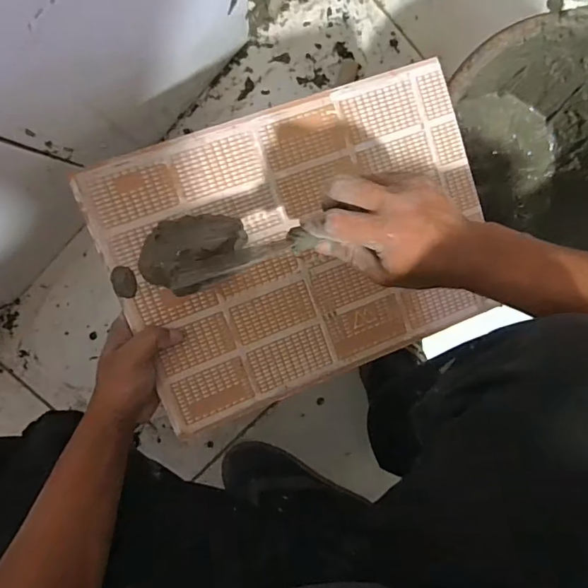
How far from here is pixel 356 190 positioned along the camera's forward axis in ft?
1.040

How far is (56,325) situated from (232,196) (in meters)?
0.385

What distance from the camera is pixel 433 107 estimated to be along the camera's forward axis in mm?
445

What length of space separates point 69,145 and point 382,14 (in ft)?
1.434

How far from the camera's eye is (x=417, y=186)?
32.1 centimetres

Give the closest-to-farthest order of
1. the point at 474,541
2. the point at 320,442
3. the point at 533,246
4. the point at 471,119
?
1. the point at 474,541
2. the point at 533,246
3. the point at 471,119
4. the point at 320,442

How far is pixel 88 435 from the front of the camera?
37.9 centimetres

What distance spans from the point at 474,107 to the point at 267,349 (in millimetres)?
410

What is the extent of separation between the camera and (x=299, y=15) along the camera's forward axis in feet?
2.003

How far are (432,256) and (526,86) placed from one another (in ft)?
1.302

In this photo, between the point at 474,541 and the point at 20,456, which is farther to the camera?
the point at 20,456

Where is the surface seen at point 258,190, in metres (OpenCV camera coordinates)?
(-0.032, -0.092, 0.418)

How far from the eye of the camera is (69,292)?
0.647 meters

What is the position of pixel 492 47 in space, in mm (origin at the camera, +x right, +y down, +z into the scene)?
(190, -235, 450)

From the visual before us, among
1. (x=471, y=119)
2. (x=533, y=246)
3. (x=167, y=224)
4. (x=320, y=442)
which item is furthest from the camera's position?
(x=320, y=442)

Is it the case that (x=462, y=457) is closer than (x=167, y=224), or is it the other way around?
(x=462, y=457)

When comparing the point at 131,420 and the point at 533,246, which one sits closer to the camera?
the point at 533,246

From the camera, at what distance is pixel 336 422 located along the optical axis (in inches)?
29.01

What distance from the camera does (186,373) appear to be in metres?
0.417

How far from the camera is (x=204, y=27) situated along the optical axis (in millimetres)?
468

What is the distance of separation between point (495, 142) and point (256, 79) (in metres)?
0.325

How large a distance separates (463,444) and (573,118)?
50.1cm

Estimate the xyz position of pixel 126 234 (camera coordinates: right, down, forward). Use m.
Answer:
(-0.141, -0.050, 0.397)
